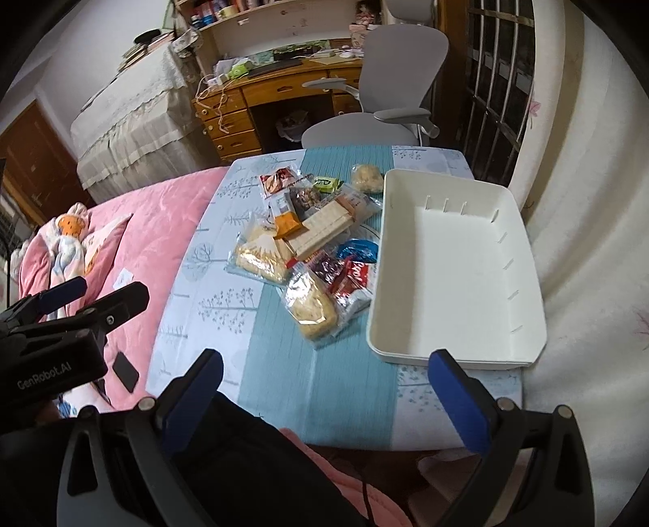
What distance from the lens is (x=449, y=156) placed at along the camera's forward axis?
53.4cm

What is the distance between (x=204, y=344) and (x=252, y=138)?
141.6cm

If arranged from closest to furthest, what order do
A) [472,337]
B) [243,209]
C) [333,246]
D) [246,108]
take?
1. [472,337]
2. [333,246]
3. [243,209]
4. [246,108]

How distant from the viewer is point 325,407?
313mm

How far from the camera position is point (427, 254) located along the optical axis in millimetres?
404

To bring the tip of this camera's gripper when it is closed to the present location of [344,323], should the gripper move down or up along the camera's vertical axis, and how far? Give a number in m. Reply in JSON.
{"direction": "down", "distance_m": 0.028}

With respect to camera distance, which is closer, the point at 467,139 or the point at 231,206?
the point at 231,206

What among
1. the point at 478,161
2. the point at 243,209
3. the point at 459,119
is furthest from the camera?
the point at 459,119

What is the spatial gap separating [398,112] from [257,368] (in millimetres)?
797

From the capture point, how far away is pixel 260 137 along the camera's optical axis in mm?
1373

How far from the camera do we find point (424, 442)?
10.49 inches

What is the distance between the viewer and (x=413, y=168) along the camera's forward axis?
52.1 centimetres

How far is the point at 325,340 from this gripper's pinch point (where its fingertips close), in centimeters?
23.9

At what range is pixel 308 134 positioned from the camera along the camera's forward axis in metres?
1.024

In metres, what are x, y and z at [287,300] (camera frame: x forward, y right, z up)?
(0.374, -0.058, -0.033)

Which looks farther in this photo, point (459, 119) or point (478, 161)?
point (459, 119)

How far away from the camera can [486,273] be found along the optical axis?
0.369 meters

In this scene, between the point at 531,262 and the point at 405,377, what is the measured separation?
258 mm

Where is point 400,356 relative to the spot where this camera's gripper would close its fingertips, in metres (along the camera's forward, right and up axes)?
(0.122, 0.080, -0.047)

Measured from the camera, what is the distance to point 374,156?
56.2cm

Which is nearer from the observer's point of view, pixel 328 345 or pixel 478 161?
pixel 328 345

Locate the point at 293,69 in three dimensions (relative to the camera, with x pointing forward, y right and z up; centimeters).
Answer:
(96.6, -16.8, 111.8)

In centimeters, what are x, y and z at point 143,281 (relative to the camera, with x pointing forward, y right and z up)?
(66.1, -60.0, -0.7)

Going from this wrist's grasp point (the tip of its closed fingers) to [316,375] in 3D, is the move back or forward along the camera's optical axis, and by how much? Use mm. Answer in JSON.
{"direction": "forward", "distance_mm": 209}

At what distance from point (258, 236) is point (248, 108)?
3.990 ft

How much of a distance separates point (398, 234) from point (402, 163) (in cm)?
23.0

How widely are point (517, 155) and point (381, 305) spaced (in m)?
0.620
